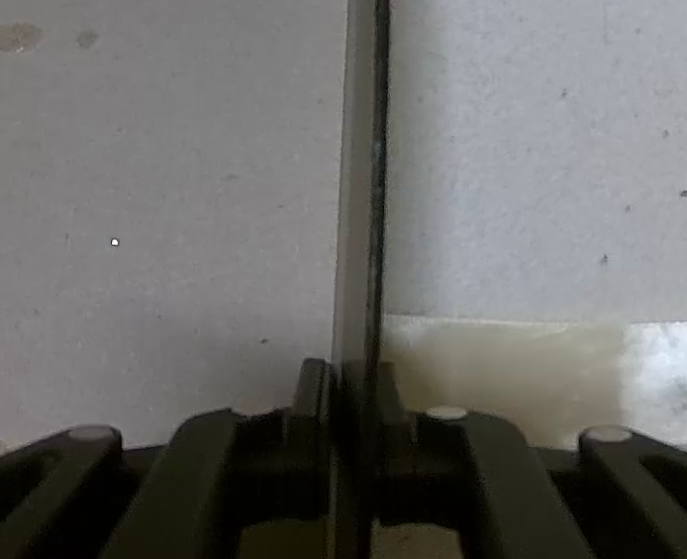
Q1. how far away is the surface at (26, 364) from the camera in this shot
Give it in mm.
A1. 170 mm

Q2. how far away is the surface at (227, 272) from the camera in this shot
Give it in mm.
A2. 178 mm

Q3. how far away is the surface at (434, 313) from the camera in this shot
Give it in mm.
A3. 182 mm

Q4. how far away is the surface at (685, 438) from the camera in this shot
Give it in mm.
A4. 176 mm

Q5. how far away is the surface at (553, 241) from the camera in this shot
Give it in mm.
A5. 187 mm

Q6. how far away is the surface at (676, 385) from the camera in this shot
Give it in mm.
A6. 178 mm

